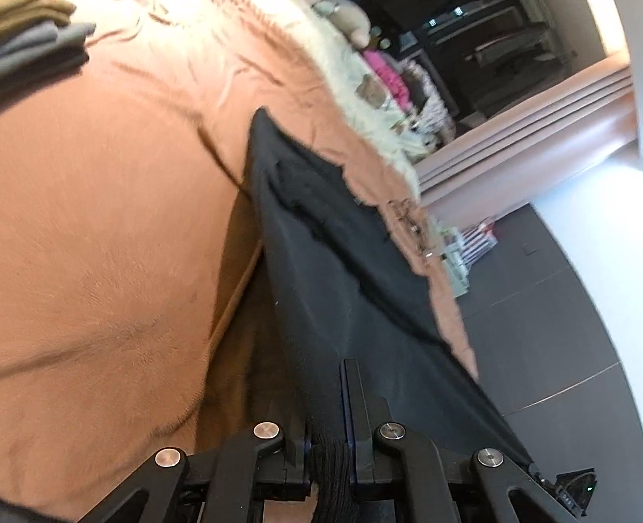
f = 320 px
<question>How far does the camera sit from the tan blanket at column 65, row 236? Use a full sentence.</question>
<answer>The tan blanket at column 65, row 236 sits 0.16 m from the camera.</answer>
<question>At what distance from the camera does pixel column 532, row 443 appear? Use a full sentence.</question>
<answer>The camera sees pixel column 532, row 443 at a depth of 1.15 m.</answer>
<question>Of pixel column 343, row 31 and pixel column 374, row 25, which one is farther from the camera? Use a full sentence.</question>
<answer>Of pixel column 374, row 25 and pixel column 343, row 31, the one with the larger depth is pixel column 374, row 25.</answer>
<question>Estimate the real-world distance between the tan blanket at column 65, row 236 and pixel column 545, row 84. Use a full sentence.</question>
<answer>Measured point to point, the tan blanket at column 65, row 236 and pixel column 545, row 84 are 2.41 m apart.</answer>
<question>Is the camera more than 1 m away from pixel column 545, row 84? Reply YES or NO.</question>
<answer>YES</answer>
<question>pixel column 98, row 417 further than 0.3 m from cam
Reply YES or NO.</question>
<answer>NO</answer>
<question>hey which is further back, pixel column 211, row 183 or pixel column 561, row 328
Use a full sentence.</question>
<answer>In this photo, of pixel column 211, row 183 and pixel column 561, row 328, the more distant one is pixel column 561, row 328.</answer>
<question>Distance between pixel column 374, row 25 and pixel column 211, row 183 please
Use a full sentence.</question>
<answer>distance from pixel column 374, row 25 to pixel column 211, row 183 is roughly 2.07 m</answer>
